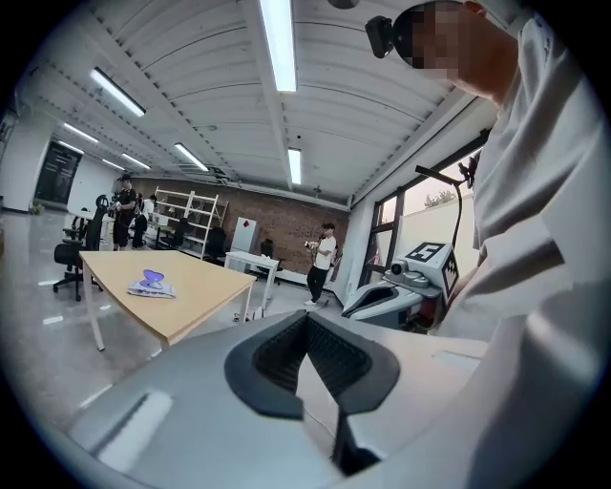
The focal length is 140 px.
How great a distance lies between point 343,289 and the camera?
3543 millimetres

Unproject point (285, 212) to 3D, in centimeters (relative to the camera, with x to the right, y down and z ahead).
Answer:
(-60.2, -93.9, 454.6)

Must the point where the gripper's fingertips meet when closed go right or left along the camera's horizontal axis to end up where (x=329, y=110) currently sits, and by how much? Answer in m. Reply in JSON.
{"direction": "right", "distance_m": 0.330}

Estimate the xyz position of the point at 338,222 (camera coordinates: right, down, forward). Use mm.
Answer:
(1087, -632, 4534)

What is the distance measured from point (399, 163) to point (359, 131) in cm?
82.2

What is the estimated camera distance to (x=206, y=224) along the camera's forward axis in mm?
4444

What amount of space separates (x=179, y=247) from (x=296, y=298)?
4.017m

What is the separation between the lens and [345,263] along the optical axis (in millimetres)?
3956

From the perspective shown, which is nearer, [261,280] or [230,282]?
[230,282]

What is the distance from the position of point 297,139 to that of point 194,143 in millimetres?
2666

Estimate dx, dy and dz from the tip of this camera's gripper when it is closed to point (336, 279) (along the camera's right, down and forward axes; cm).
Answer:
(98.9, 112.9, 425.1)

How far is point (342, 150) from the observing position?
230.9 cm

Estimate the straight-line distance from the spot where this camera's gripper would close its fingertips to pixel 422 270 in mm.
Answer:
161

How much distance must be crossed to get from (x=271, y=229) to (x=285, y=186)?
4.959ft

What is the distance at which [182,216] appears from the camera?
4157mm

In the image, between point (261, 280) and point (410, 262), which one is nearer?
point (410, 262)

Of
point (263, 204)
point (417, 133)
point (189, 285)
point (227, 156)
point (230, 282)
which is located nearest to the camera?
point (189, 285)

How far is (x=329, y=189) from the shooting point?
163.25 inches

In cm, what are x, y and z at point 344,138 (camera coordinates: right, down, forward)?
(63.7, -167.5, 198.6)

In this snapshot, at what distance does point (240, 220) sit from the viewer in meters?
3.889

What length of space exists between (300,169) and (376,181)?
1.576 metres

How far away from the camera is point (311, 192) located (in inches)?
177.34

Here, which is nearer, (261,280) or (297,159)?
(297,159)

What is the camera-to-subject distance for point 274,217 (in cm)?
454.3

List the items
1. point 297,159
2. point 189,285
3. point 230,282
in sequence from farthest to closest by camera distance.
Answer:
1. point 297,159
2. point 230,282
3. point 189,285

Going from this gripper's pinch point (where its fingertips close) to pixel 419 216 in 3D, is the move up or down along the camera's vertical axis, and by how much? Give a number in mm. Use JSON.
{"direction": "up", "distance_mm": 448}

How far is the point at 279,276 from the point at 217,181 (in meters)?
3.971
